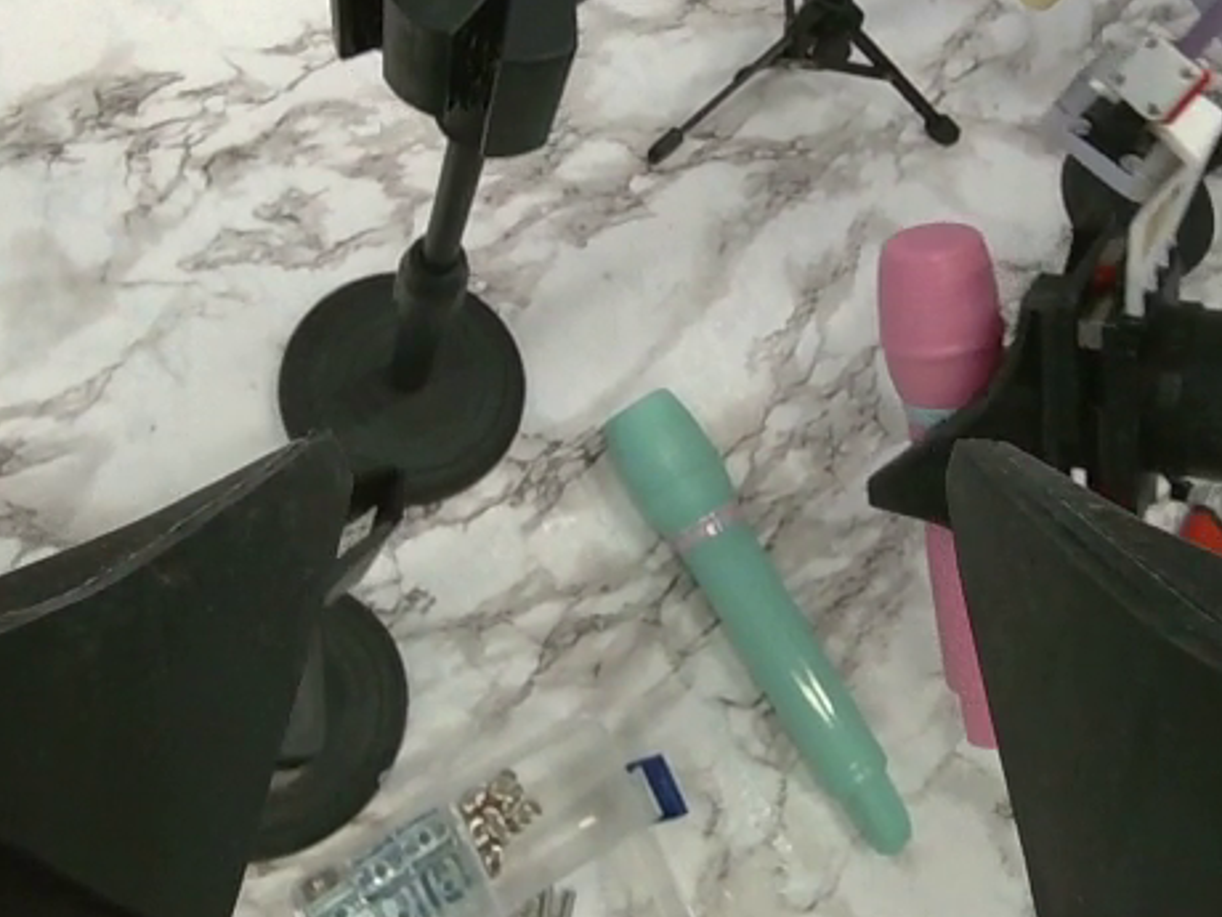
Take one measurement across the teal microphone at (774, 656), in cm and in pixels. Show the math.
Real span: about 23.1 cm
Endpoints: (635, 405), (882, 851)
Span in pixels = sqrt((882 - 635)^2 + (851 - 405)^2) = 510 px
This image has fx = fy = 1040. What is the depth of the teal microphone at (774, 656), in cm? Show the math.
Depth = focal length * real span / span in pixels = 1040 * 23.1 / 510 = 47.1 cm
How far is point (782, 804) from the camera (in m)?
0.477
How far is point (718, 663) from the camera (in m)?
0.489
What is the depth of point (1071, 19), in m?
0.720
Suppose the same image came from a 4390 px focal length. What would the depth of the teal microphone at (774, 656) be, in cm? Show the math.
Depth = focal length * real span / span in pixels = 4390 * 23.1 / 510 = 198.8 cm
